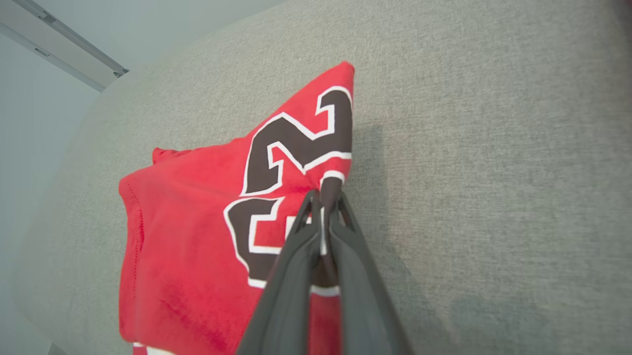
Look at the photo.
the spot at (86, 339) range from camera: 9.2 inches
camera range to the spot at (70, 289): 10.8 inches
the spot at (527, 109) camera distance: 5.1 inches
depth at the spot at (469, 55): 6.1 inches
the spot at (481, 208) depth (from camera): 4.8 inches
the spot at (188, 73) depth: 12.7 inches
